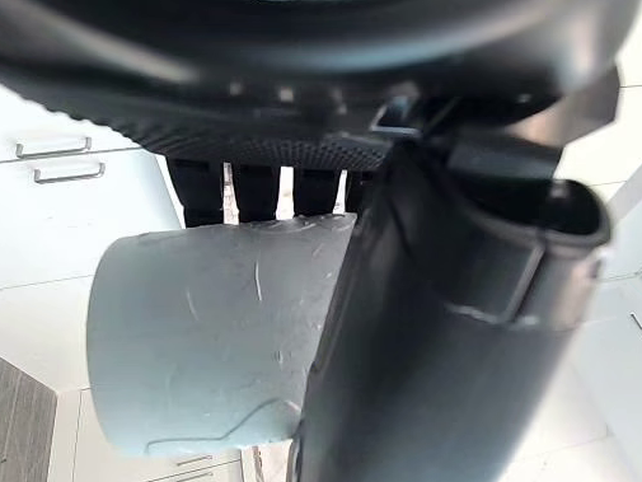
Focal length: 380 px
When the surface at <182, 192> and the surface at <210, 113> are compared by camera distance, the farther is the surface at <182, 192>.
The direct distance between the surface at <182, 192> and the surface at <106, 160> works out to 0.829m.
The vector from the surface at <144, 403> to the surface at <214, 351> has a length of 0.020m.
Measured from the camera, the farther of the surface at <214, 351> and the surface at <509, 229> is the surface at <214, 351>.
The camera depth at the surface at <144, 403> is 0.087m.
The depth of the surface at <106, 160> is 0.822m.
From the viewpoint of this photo, the surface at <435, 15> is 0.045m away.
